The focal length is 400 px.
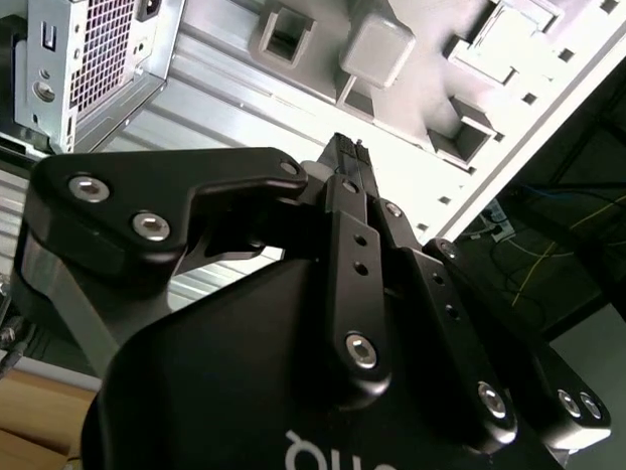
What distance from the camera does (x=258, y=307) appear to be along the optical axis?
7.8 centimetres

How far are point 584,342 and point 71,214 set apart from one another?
2002 millimetres

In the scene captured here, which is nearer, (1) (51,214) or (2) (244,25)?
(1) (51,214)

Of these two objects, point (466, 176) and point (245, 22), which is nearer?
point (245, 22)

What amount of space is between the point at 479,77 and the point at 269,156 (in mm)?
266

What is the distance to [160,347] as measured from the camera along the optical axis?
2.41 inches

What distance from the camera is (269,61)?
332mm

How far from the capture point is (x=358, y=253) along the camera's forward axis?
0.317ft

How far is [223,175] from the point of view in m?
0.100

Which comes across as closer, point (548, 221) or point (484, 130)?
point (484, 130)

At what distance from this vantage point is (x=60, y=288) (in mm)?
76

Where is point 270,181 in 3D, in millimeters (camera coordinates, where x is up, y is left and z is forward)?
(14, 12, 109)

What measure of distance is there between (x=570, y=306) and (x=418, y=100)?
1690mm

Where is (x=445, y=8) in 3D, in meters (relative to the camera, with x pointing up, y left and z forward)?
(0.170, -0.099, 0.296)

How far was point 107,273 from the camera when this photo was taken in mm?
73

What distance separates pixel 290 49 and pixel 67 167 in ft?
0.853

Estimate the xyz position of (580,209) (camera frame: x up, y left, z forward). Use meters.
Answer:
(0.086, -0.911, 1.344)

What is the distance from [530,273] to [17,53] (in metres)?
1.591

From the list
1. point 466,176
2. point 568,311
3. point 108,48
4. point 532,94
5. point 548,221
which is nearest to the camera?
point 108,48

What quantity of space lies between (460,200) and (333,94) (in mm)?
173

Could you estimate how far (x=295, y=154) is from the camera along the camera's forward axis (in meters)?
0.387

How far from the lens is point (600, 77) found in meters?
0.327

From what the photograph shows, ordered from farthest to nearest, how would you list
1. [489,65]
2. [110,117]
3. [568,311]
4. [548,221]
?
[568,311] → [548,221] → [489,65] → [110,117]
